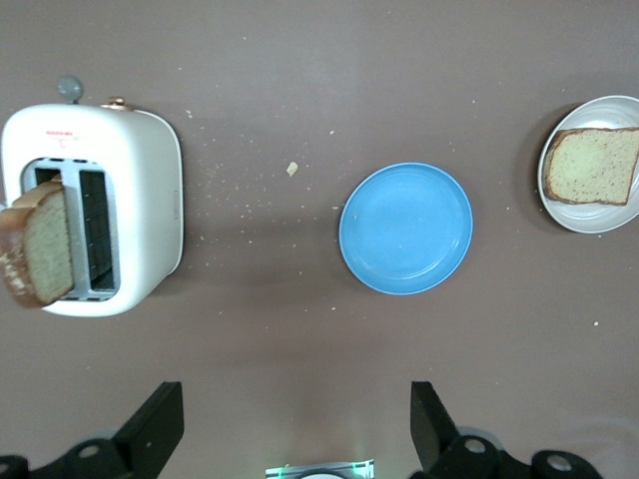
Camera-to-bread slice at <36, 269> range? The bread slice at <36, 269> is at a depth of 341 mm.
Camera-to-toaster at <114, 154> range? The toaster is at a depth of 377 mm.
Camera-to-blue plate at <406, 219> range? The blue plate is at a depth of 578 mm.
